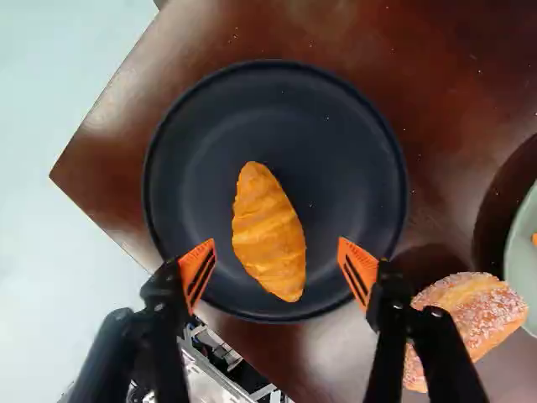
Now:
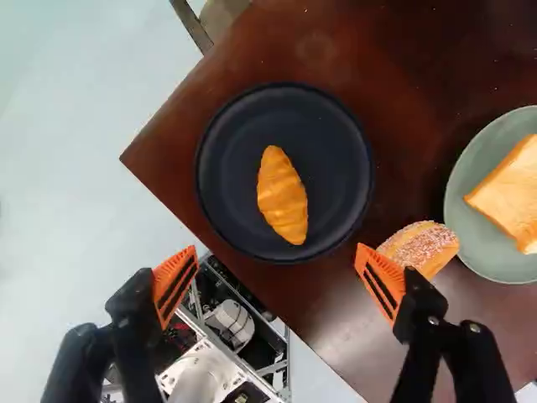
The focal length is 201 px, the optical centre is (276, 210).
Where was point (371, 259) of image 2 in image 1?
on the gripper
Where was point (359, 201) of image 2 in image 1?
[383, 242]
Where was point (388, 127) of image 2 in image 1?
[432, 131]
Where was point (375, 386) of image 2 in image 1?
out of view
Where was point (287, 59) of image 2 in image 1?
[277, 23]
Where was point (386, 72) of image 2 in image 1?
[433, 45]
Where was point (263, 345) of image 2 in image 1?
hidden
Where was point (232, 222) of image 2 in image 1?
hidden
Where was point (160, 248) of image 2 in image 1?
hidden
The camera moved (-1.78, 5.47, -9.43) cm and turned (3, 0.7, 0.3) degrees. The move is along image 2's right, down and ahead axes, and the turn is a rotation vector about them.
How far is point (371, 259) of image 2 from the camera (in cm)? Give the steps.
Same point in image 1: it moves with the camera, so can't triangulate
Depth ~ 15.5 cm
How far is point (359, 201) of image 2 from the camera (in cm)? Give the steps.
Same point in image 1: (383, 242)
Lens distortion: small
With the camera's turn undone = (383, 242) rotated by (-3, -0.7, -0.3) degrees = (381, 252)
Shift in y = 252 - 201 = 51 px
Pixels from centre = 252 - 210 = 42 px
Depth = (focal length * move down - pixels from centre * move ahead) / shift = (201 * 5.47 - 42 * (-9.43)) / 51 = (1099.47 - (-396.06)) / 51 = 1495.53 / 51 = 29.3 cm
